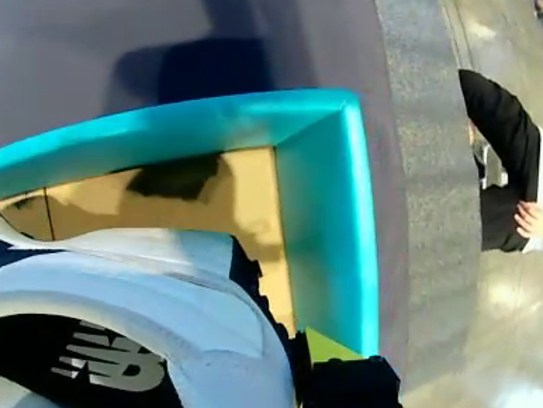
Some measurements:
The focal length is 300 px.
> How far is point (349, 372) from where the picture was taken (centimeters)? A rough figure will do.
8
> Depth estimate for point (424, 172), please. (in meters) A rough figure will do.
0.29
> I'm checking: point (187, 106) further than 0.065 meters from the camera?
yep
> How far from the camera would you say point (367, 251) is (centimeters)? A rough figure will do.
12
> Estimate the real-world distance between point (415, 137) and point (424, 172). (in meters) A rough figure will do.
0.04
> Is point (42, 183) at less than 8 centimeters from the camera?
nope
